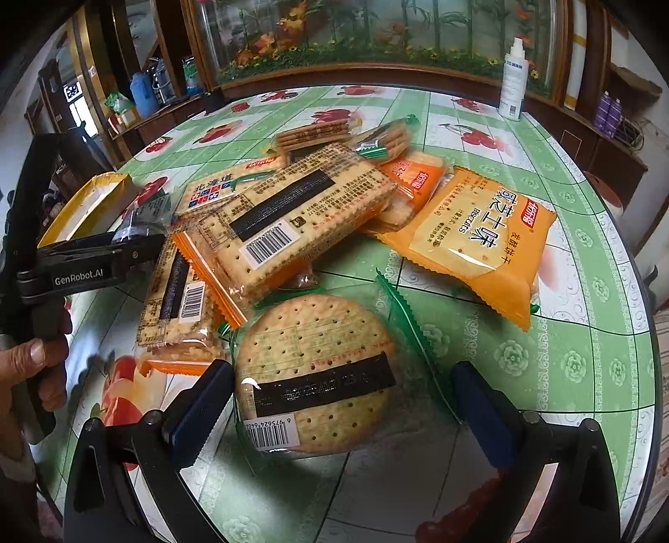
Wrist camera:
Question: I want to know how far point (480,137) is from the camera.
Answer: Roughly 258 millimeters

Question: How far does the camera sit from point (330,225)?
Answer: Roughly 121 millimeters

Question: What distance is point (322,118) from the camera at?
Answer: Roughly 311 millimeters

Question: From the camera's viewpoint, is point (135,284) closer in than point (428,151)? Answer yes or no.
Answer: Yes

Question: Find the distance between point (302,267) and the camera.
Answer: Roughly 126 millimeters

